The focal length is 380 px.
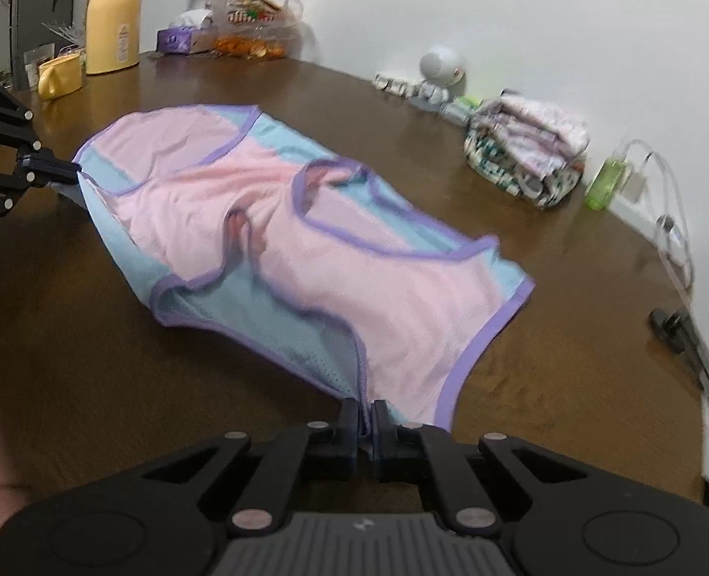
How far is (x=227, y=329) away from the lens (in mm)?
216

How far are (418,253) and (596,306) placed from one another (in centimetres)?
18.7

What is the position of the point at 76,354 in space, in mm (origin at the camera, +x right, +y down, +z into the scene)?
(-167, 36, 181)

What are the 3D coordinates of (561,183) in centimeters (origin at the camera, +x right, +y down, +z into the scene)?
(25.8, -13.7, 41.9)

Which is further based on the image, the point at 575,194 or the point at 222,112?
the point at 575,194

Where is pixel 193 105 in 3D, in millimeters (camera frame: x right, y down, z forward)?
(-236, -272, 479)

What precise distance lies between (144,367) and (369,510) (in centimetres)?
14.2

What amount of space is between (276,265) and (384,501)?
0.165m

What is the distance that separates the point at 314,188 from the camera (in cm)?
33.6

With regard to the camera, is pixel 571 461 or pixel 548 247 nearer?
pixel 571 461

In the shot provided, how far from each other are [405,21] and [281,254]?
0.680 m

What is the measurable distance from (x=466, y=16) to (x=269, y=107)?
1.385 ft

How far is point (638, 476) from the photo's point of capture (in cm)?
18.5

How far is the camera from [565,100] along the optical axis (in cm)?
54.0

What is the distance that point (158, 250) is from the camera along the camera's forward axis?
25.5 centimetres

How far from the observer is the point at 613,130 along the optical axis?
504 mm

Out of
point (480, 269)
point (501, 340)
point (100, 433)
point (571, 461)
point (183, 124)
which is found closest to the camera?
point (571, 461)

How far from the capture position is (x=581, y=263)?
0.367 meters

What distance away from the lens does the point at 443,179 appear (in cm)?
43.1

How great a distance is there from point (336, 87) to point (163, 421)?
67.7 centimetres

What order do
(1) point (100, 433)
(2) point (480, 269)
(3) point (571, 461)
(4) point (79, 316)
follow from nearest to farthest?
(3) point (571, 461) → (1) point (100, 433) → (4) point (79, 316) → (2) point (480, 269)

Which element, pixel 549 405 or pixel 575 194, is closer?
pixel 549 405

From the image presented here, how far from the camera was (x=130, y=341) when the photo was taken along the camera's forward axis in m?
0.198
